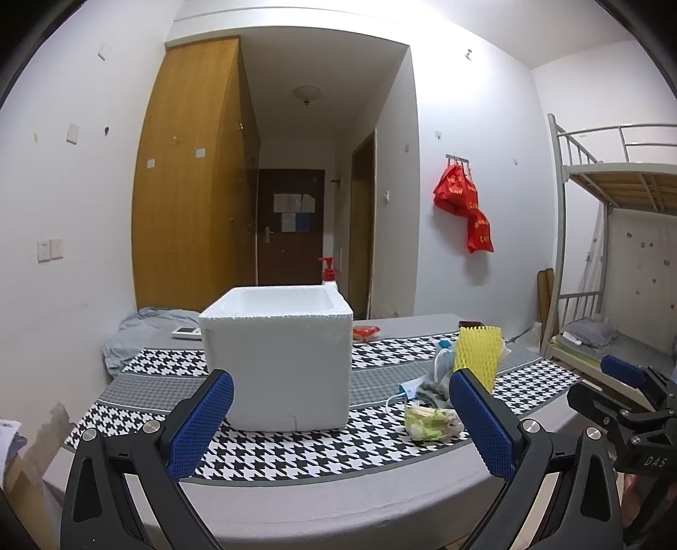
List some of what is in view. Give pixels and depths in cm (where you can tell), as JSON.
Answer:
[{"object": "yellow foam net sleeve", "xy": [478, 353]}, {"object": "white foam box", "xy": [279, 355], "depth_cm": 27.2}, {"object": "green-and-pink plastic packet", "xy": [431, 422], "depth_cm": 28.5}]

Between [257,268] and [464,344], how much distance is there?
12.820ft

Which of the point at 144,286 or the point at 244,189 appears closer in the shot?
the point at 144,286

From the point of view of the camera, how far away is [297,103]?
2.391m

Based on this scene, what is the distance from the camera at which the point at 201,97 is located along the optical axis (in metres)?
1.145

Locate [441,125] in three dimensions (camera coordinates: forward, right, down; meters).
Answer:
(1.408, 0.689, -1.154)

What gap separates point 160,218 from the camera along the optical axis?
1285mm

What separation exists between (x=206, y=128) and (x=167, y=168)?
0.344 meters

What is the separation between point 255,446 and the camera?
27.1cm

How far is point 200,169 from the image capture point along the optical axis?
4.192 ft

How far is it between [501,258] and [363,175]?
73.10 inches

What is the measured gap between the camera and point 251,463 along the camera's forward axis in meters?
0.242

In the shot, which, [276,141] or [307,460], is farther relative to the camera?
[276,141]

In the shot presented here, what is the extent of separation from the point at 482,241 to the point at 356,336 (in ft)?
4.583

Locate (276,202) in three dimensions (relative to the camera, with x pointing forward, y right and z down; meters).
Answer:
(3.783, -0.984, -1.427)

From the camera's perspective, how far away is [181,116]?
1.149 meters

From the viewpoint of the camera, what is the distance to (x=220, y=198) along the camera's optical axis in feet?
5.148

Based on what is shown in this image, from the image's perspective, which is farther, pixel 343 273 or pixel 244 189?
pixel 343 273
